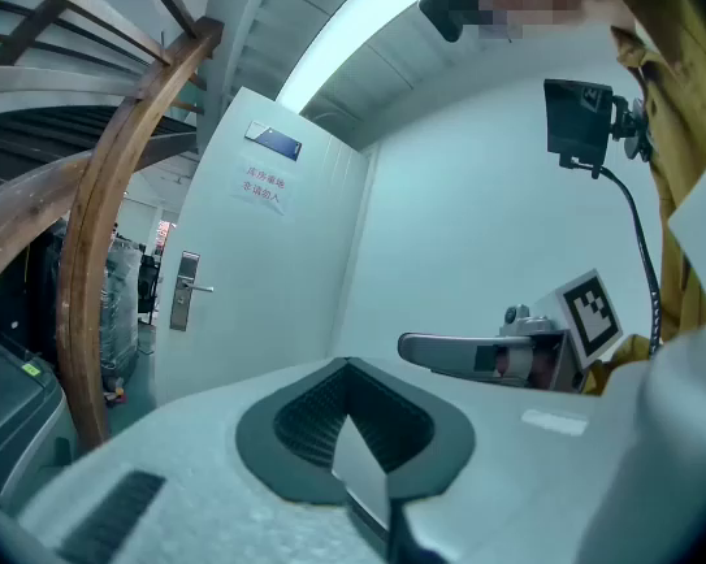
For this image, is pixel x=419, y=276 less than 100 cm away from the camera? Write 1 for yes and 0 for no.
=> 1
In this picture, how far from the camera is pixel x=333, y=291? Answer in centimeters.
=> 116 cm
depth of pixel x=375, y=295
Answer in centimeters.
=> 98 cm
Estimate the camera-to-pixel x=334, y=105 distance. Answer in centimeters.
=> 127 cm
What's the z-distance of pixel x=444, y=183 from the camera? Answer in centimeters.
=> 80 cm
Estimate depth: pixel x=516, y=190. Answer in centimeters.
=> 57 cm
